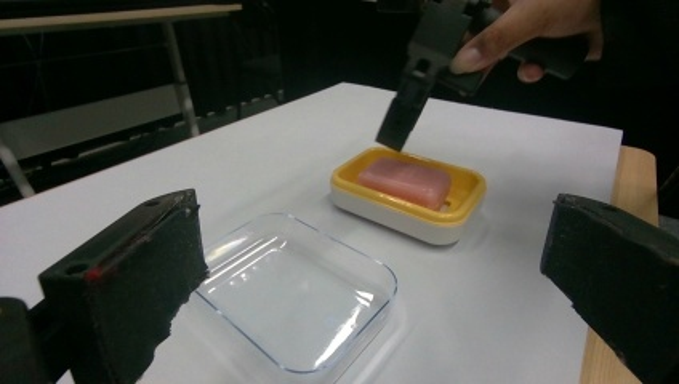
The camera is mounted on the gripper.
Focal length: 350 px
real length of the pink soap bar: 8 centimetres
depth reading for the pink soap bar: 30 centimetres
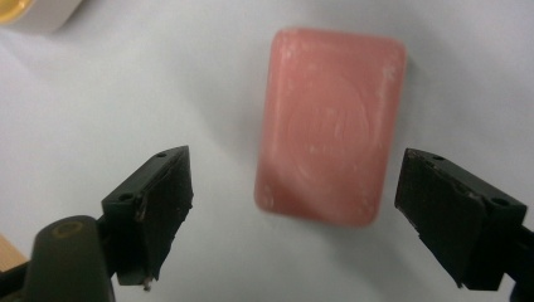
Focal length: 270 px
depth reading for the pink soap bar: 10 centimetres
